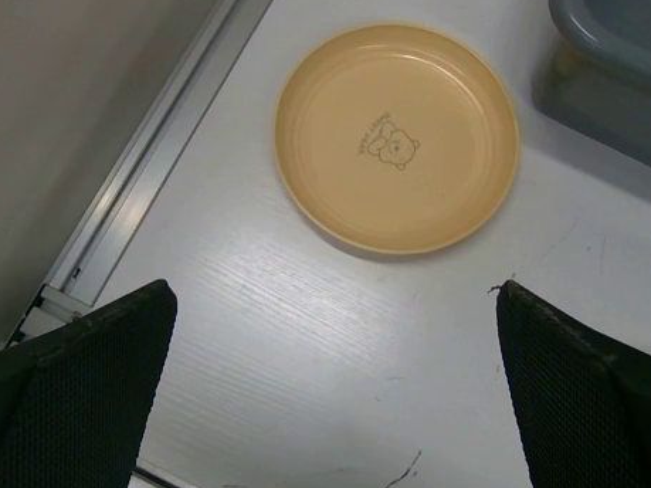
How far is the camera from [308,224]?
0.446 metres

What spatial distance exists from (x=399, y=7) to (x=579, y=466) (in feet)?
1.529

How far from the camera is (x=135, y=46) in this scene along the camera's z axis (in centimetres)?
45.5

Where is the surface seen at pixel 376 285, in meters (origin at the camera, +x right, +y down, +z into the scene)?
(0.040, 0.032, 0.436)

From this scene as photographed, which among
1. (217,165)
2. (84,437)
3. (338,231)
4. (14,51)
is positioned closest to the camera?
(84,437)

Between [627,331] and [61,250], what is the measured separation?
45.4 cm

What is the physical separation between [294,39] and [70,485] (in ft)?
1.440

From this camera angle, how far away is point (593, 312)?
0.432 m

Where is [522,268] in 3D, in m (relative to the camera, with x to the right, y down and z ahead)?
(0.158, 0.020, 0.439)

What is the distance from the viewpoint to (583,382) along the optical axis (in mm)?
89

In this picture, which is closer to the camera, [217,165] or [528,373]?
[528,373]

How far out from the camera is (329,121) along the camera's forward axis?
18.09 inches

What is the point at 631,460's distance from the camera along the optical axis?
74 mm

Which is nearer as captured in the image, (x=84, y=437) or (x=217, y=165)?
(x=84, y=437)

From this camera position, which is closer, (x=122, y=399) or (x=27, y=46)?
(x=122, y=399)

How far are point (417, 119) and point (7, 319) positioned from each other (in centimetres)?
36.3

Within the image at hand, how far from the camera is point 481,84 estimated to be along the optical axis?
45.6cm

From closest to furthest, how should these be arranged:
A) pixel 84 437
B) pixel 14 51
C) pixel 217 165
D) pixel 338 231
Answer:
pixel 84 437 → pixel 14 51 → pixel 338 231 → pixel 217 165

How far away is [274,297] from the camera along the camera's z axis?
0.434m

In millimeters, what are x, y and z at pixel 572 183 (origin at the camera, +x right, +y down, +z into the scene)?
(207, -50, 453)

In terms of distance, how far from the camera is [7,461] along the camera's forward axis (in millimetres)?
81

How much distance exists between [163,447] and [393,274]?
211 mm

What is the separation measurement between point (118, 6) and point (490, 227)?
331 millimetres
